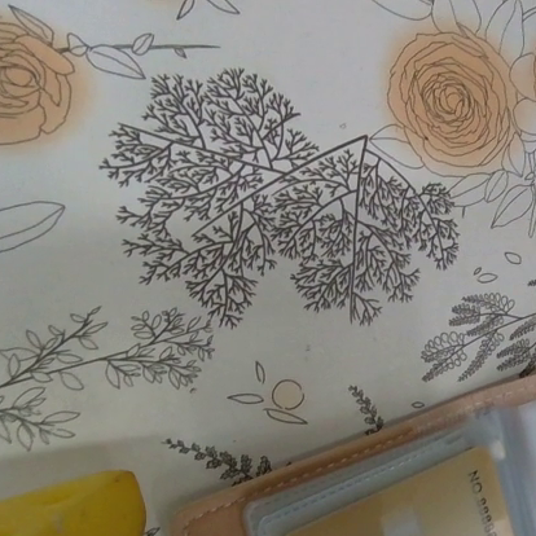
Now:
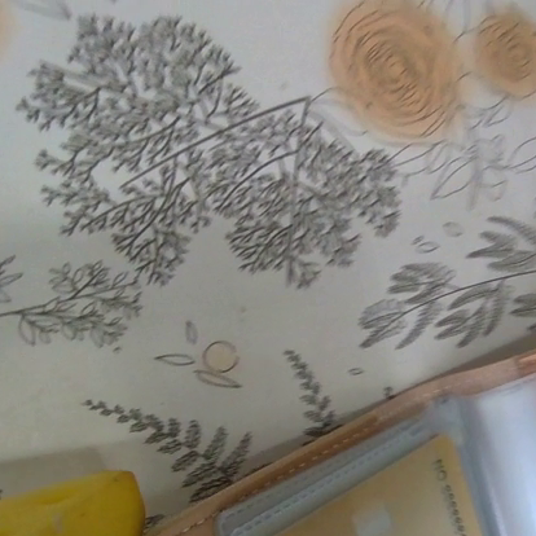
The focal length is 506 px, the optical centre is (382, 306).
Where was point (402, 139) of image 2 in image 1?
[459, 170]
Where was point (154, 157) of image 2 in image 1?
[222, 204]
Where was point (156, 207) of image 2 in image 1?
[225, 253]
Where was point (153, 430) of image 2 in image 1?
[227, 466]
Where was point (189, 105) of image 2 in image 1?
[253, 152]
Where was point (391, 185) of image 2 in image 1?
[450, 217]
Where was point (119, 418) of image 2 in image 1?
[196, 456]
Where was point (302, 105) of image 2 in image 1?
[360, 143]
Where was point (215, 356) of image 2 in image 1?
[283, 394]
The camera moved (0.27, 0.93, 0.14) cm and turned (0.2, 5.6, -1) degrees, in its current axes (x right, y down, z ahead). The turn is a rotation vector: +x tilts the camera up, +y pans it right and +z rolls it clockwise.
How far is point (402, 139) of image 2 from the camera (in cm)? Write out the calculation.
Match in image 1: (459, 170)
Lens distortion: small
Corrected for the turn = (459, 170) rotated by (-0.2, -5.6, 1) degrees = (411, 174)
Shift in y = 174 − 139 = 35 px
Pixels from centre = 174 − 306 = -132 px
Depth = (focal length × move down − pixels from centre × move ahead) / shift = (506 × 0.93 − (-132) × 0.14) / 35 = (470.58 − (-18.48)) / 35 = 489.06 / 35 = 14.0 cm
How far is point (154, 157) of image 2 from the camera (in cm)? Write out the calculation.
Match in image 1: (222, 204)
Lens distortion: small
Corrected for the turn = (222, 204) rotated by (-0.2, -5.6, 1) degrees = (168, 199)
Shift in y = 199 − 157 = 42 px
Pixels from centre = 199 − 306 = -107 px
Depth = (focal length × move down − pixels from centre × move ahead) / shift = (506 × 0.93 − (-107) × 0.14) / 42 = (470.58 − (-14.98)) / 42 = 485.56 / 42 = 11.6 cm
